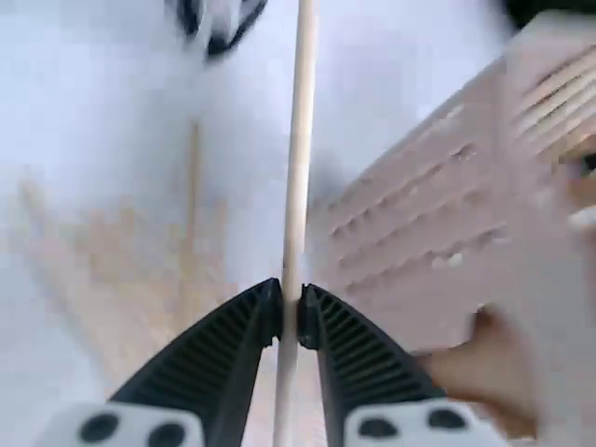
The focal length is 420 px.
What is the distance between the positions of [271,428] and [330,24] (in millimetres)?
289

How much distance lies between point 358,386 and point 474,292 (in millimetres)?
86

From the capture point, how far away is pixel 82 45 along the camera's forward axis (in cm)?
25.2

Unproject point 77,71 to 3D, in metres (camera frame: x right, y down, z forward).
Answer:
(-0.136, -0.090, 0.248)

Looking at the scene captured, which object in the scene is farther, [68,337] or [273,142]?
[273,142]

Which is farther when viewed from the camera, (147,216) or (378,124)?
(378,124)

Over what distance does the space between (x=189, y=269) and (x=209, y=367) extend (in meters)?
0.160

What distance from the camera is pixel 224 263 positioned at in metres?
0.253

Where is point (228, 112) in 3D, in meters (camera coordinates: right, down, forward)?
(-0.052, -0.074, 0.278)

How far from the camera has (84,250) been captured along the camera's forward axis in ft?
0.744

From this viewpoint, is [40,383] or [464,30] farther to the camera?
[464,30]

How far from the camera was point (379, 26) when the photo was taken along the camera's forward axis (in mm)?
350

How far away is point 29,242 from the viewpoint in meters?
0.218

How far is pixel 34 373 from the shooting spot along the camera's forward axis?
0.205 meters

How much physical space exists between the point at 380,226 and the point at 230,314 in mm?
109

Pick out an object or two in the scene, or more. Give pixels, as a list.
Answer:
- single chopstick (300, 139)
- basket wall (447, 233)

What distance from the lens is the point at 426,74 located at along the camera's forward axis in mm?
359

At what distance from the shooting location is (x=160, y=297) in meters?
0.234
